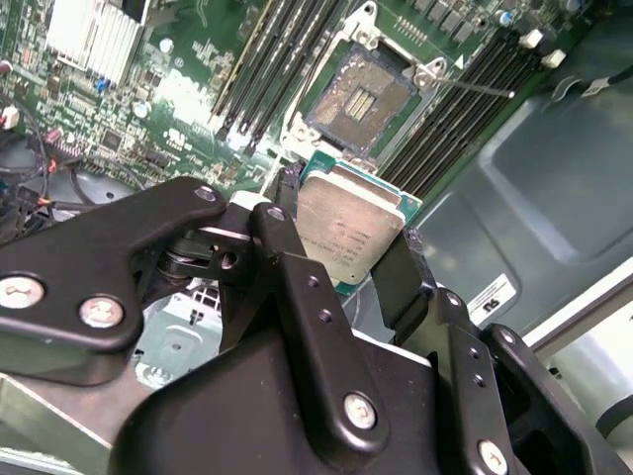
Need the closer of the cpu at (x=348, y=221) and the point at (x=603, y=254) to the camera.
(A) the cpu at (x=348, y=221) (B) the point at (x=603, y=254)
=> (A) the cpu at (x=348, y=221)
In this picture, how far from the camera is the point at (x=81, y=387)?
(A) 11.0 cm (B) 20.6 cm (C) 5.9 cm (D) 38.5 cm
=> (C) 5.9 cm
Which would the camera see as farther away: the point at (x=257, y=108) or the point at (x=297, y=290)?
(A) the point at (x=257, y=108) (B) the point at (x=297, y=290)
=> (A) the point at (x=257, y=108)
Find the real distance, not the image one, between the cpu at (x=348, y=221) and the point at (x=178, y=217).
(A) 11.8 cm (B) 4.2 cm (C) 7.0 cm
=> (C) 7.0 cm
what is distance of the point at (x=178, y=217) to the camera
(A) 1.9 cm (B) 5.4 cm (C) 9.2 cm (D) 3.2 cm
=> (C) 9.2 cm
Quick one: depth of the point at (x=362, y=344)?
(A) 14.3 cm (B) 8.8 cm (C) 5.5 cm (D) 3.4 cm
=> (B) 8.8 cm
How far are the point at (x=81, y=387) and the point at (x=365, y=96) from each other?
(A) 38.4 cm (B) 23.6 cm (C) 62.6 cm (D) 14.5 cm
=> (B) 23.6 cm
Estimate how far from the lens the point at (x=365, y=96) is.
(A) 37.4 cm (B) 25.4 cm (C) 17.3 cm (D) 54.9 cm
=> (B) 25.4 cm
